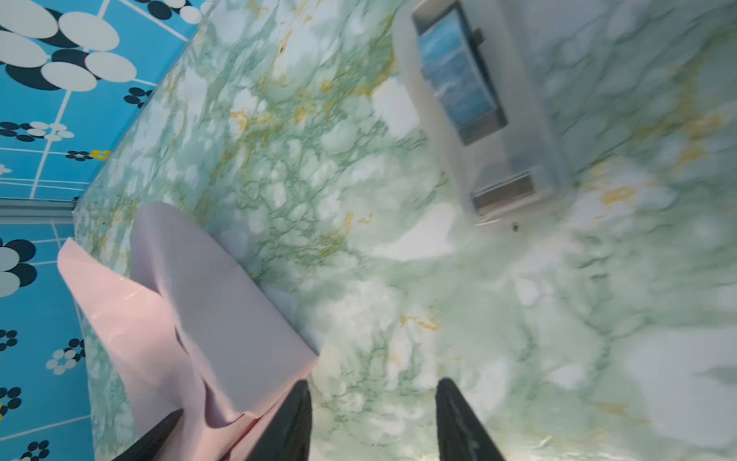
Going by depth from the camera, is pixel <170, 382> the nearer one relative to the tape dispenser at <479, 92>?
no
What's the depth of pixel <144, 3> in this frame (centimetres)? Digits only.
36.2
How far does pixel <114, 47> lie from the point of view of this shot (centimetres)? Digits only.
40.6
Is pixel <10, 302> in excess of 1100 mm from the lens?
no
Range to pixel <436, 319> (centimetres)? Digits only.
19.7
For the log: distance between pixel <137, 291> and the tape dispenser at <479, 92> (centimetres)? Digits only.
27.4
